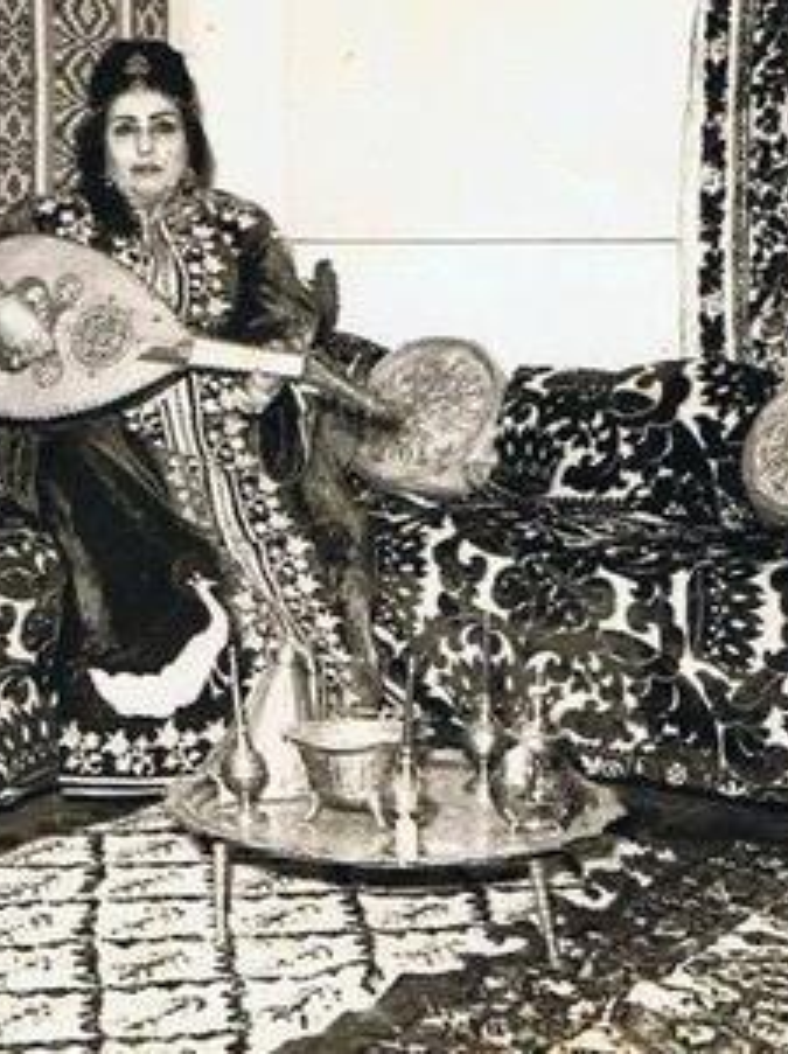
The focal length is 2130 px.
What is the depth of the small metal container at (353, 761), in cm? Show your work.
Edge pixels: (289, 738), (403, 738)
Real size ≈ 17.7 cm
Apparent size = 403 - 289 = 114 px
Distance from the camera = focal length · real size / apparent size = 2130 · 17.7 / 114 = 330.7 cm
